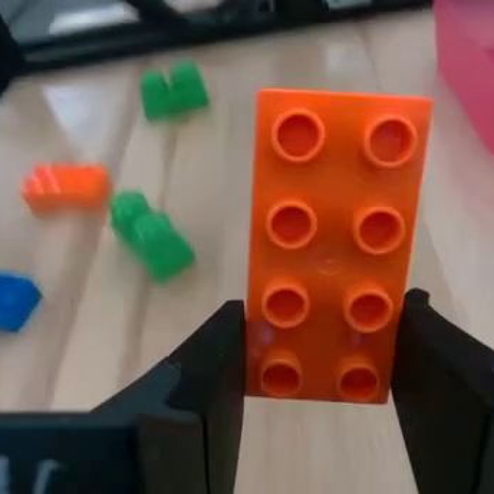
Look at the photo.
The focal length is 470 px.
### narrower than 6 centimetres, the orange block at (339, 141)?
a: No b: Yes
b

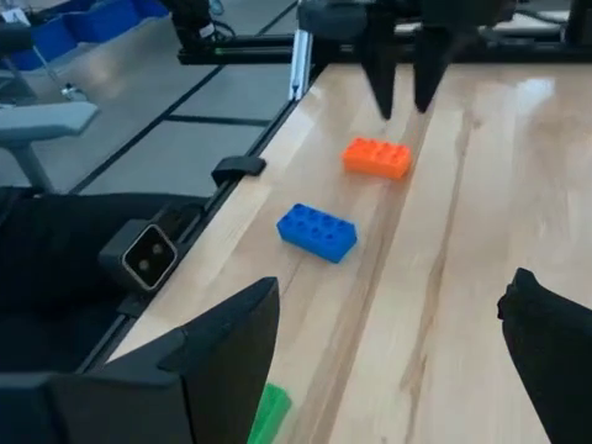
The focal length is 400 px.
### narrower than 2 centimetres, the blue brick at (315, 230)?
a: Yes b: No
b

